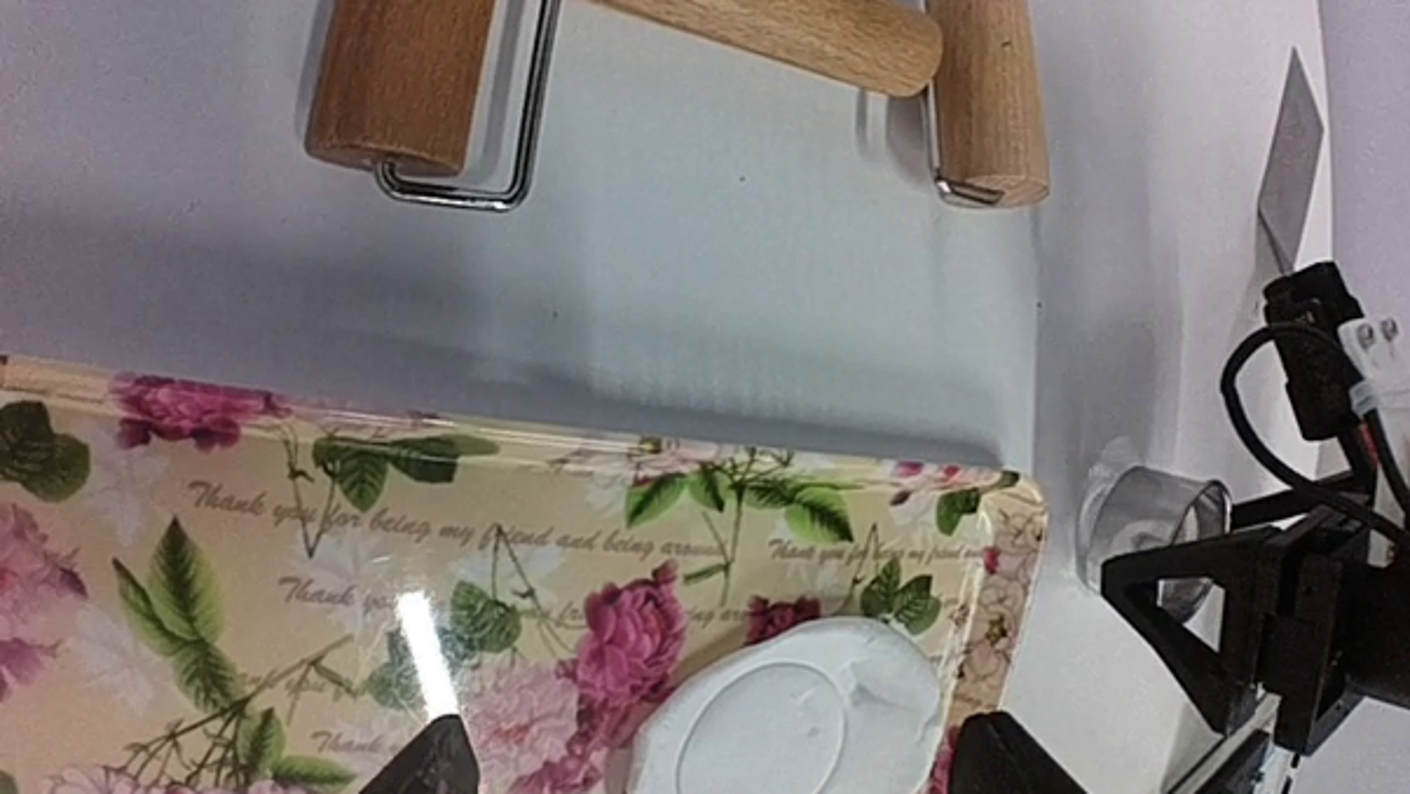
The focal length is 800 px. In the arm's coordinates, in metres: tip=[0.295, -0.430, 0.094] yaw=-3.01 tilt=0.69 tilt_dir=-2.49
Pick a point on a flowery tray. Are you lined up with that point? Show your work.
Flowery tray: at (237, 579)
Spot straight below the gripper: (503, 558)
Error right in the picture ≈ -0.057 m
Error up in the picture ≈ 0.004 m
Picture right, in the arm's axes = (cos(yaw), sin(yaw)) = (cos(-3.01), sin(-3.01)) = (-0.991, -0.131)
Picture up, in the arm's axes = (-sin(yaw), cos(yaw)) = (0.131, -0.991)
Move = error right × picture right + error up × picture up = -0.057 × (-0.991, -0.131) + 0.004 × (0.131, -0.991) = (0.057, 0.004) m
Target = tip + move = (0.295, -0.430) + (0.057, 0.004) = (0.352, -0.426) m
Distance to move = √(0.057² + 0.004²) = 0.057 m
Lined up (within 0.02 m)? 0.057 ≥ 0.02, so no
